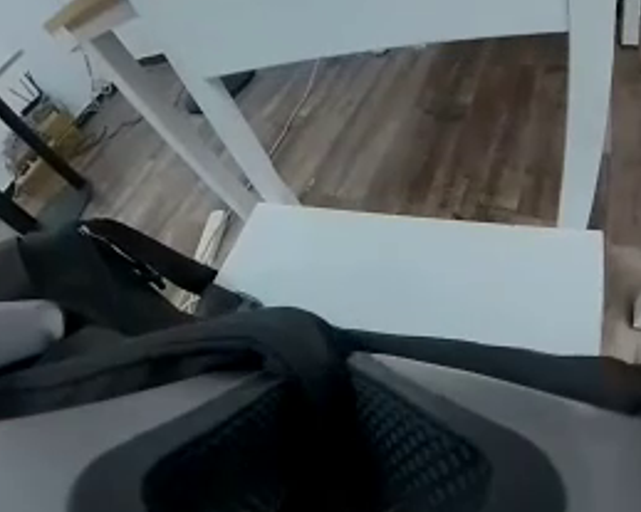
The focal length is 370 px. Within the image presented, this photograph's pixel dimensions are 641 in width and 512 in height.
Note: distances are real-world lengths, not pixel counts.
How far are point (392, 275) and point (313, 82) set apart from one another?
1.344 metres

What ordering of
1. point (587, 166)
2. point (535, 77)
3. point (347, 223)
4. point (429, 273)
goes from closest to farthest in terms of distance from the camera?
point (587, 166) → point (429, 273) → point (347, 223) → point (535, 77)

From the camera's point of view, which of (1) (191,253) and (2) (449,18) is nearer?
(2) (449,18)

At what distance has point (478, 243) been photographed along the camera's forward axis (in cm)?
33.6

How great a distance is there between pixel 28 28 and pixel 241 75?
211.6 centimetres

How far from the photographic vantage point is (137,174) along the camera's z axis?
1.732 metres

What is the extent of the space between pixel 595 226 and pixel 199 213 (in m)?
1.213

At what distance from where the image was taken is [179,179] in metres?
1.519

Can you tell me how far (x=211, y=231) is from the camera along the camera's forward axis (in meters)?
1.205

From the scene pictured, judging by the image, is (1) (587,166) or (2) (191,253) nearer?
(1) (587,166)

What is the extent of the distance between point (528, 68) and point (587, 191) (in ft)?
3.341

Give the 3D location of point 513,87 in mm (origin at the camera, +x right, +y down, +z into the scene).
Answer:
(598, -496, 992)

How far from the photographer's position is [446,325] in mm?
319

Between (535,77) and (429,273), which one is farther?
(535,77)

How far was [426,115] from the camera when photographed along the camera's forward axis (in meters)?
1.090

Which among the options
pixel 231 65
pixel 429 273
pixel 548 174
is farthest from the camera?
pixel 548 174

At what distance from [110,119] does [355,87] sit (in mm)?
2030

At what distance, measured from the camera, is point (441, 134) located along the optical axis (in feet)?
3.352

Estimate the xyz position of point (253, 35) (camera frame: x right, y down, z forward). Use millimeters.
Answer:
(-55, -176, 266)

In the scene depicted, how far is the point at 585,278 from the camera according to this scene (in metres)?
0.279

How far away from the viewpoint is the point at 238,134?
0.398 meters

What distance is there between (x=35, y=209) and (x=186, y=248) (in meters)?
1.711

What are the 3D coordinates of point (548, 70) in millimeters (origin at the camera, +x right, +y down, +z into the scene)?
(722, -554, 967)
